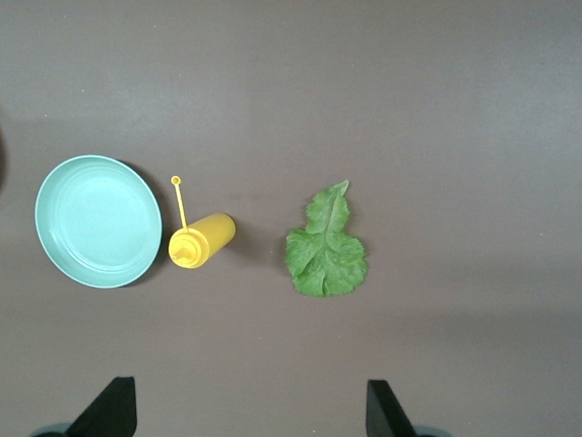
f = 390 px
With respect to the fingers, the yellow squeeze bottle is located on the left.
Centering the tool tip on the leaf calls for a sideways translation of 3in to the right.
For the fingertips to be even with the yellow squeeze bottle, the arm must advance 11in.
